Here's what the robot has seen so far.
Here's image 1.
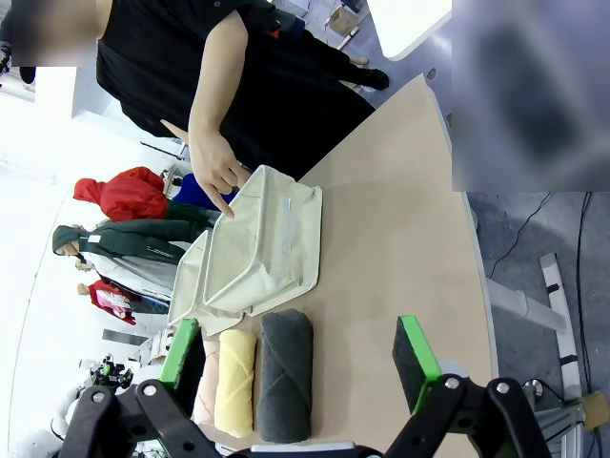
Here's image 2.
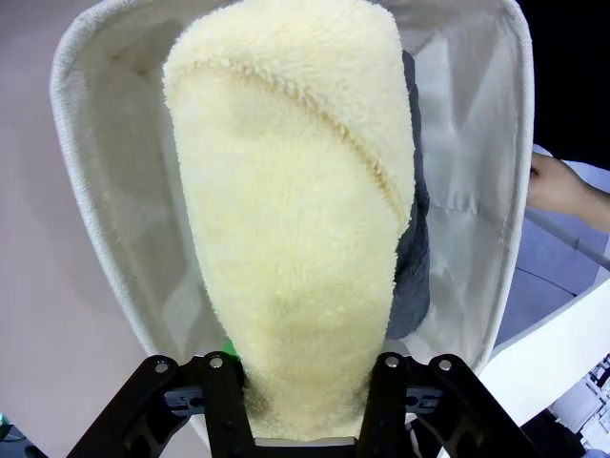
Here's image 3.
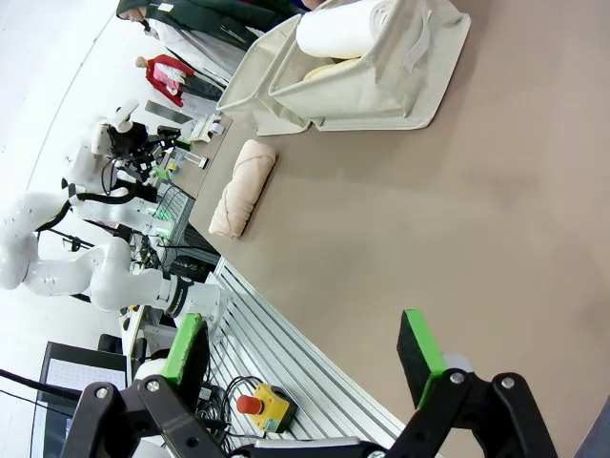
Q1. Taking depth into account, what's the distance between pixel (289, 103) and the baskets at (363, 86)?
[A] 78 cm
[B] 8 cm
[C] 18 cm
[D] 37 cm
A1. C

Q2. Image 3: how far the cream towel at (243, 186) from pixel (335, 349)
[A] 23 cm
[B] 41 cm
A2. B

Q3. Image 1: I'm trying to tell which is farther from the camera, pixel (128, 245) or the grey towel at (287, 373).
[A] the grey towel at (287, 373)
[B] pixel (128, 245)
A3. B

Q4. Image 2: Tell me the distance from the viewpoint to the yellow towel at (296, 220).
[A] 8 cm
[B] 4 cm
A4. A

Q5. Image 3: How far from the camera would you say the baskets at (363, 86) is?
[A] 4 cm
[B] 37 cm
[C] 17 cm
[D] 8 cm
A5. B

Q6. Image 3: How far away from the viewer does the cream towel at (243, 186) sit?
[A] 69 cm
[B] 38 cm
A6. A

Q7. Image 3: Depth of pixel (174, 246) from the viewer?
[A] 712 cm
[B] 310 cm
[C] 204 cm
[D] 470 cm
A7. C

